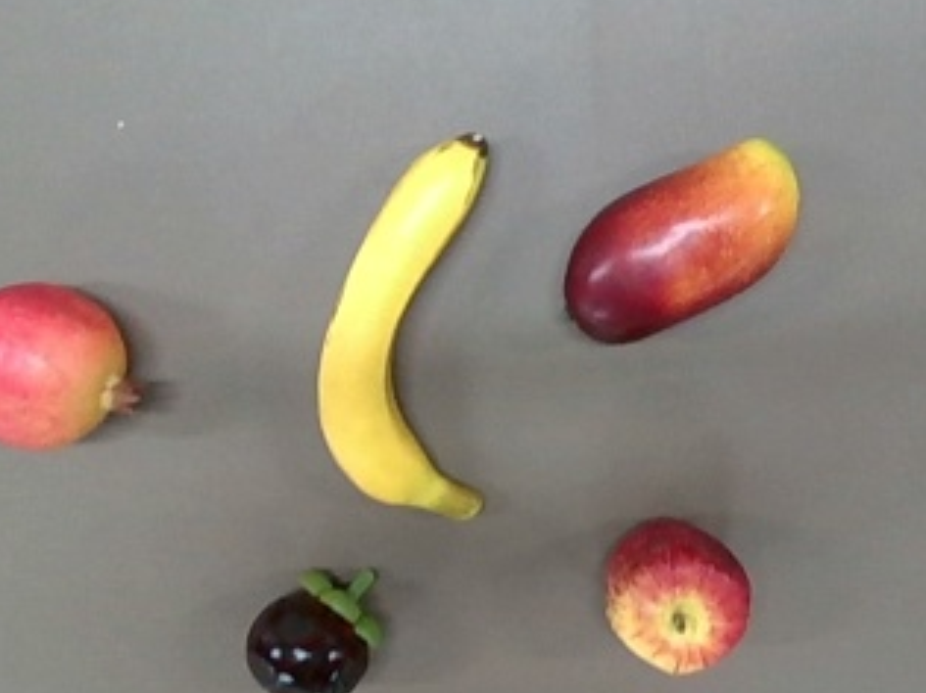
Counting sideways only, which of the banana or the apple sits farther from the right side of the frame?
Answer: The banana.
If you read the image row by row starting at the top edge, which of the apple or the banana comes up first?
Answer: The banana.
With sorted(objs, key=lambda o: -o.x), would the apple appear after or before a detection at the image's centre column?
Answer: Before.
